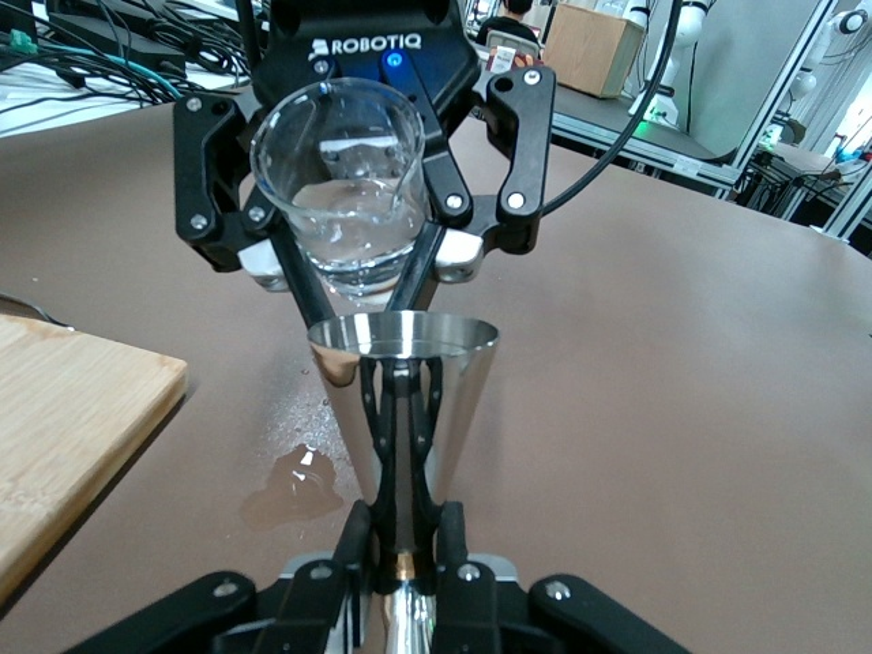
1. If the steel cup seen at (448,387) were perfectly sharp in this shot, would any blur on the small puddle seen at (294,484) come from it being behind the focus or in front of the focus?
Behind the focus.
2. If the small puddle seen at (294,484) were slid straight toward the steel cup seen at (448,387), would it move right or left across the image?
Right.
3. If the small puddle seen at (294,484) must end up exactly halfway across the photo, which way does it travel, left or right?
Right.
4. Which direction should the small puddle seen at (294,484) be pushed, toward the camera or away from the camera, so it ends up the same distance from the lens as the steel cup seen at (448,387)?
Toward the camera.
